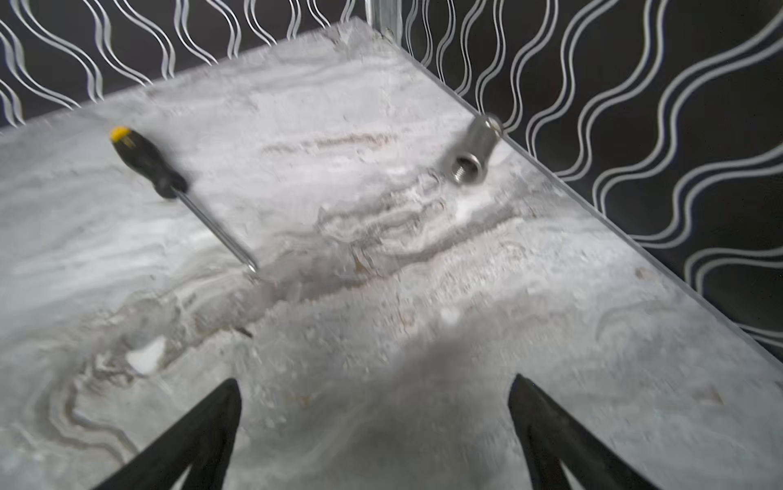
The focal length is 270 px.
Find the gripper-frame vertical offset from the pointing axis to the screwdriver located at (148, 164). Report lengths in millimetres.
Up by 38 mm.
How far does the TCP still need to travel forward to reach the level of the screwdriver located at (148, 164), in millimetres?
169 mm.
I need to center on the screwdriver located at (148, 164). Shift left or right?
Left.
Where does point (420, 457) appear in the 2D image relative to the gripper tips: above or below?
Below.
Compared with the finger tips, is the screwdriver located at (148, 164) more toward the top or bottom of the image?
Top.
